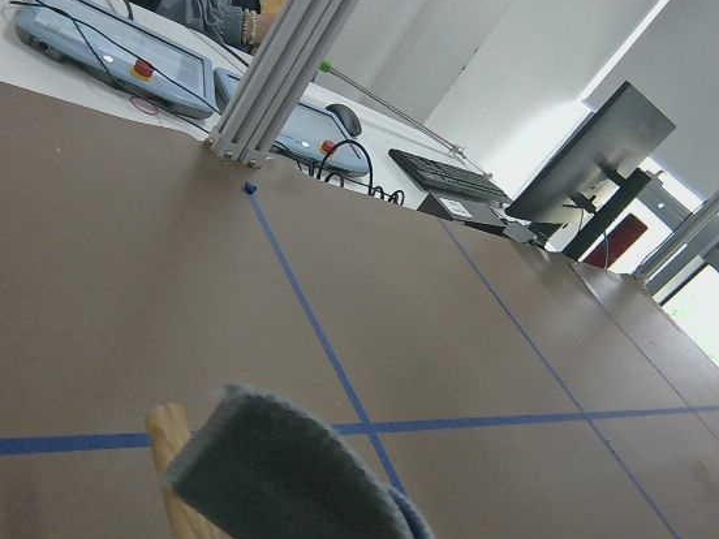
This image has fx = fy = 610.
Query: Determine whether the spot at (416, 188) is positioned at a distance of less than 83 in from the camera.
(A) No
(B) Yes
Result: (B) Yes
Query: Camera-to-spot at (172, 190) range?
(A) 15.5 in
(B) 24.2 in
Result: (B) 24.2 in
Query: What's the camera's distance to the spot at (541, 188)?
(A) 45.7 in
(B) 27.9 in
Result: (A) 45.7 in
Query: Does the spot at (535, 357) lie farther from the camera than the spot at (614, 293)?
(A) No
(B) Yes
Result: (A) No
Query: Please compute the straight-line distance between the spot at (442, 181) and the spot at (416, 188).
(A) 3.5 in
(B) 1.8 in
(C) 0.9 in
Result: (A) 3.5 in
